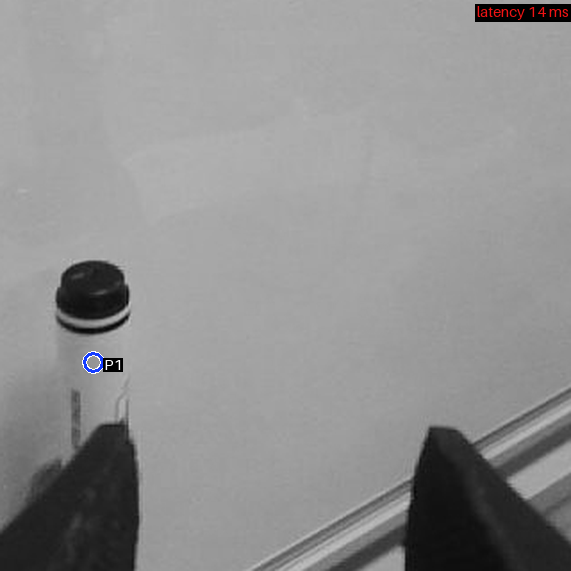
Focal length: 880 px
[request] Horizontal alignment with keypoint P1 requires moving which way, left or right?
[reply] For alignment with keypoint P1, the direction of travel is left.
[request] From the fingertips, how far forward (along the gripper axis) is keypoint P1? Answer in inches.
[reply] Moving straight along its axis, the tool tip reaches the level of keypoint P1 after 2.6 inches.
